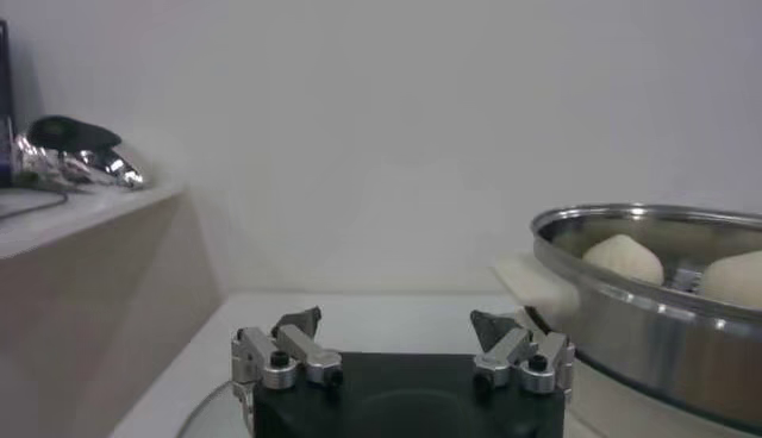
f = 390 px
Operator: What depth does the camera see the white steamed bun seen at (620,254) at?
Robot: 15.2 inches
